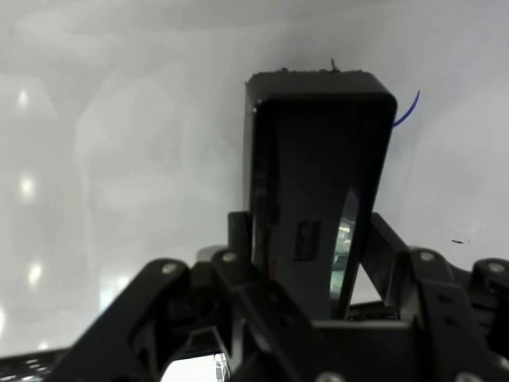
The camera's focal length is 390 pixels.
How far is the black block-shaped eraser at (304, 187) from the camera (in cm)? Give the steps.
Real size: about 5.1 cm
Edges: (244, 173), (373, 204)
Apparent size = sqrt((373 - 244)^2 + (204 - 173)^2) = 133 px
Depth = focal length * real size / apparent size = 390 * 5.1 / 133 = 15.0 cm
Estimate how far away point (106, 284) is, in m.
0.209
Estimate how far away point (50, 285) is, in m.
0.201
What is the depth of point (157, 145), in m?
0.177
